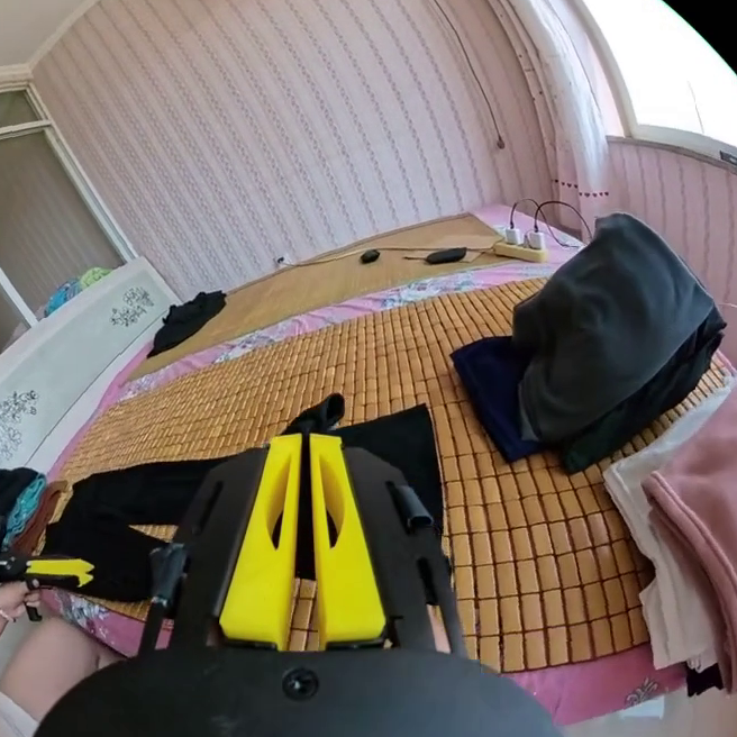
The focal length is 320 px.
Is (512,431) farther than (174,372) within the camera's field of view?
No

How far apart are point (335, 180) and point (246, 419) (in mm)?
1509

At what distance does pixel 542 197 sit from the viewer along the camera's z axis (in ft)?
5.421

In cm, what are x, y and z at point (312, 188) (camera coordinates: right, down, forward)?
(-26.3, -102.2, 165.5)

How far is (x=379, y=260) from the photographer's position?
1.335 m

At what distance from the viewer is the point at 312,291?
1268 mm

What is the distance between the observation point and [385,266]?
123.8 cm

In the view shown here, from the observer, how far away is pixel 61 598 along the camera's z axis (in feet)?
1.140

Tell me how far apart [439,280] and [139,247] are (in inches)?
76.45

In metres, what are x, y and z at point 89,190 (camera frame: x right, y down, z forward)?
(-1.687, -1.308, 1.405)

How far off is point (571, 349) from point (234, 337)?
43.69 inches

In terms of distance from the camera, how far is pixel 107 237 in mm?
1593

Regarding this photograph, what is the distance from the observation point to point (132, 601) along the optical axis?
0.327 metres

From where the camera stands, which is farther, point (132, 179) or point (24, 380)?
point (132, 179)

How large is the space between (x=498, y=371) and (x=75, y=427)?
65.11 inches

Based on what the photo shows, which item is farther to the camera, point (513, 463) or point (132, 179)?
point (132, 179)

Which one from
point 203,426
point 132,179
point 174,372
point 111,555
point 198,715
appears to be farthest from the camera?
point 132,179

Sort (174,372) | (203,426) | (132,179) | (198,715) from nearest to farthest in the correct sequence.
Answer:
(198,715), (203,426), (174,372), (132,179)

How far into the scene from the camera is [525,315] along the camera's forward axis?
48.8cm

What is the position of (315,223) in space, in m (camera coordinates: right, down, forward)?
(-0.275, -0.853, 1.766)

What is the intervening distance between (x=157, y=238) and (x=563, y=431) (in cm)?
227.6

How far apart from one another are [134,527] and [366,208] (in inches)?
71.75

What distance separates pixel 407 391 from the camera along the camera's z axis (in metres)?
0.597
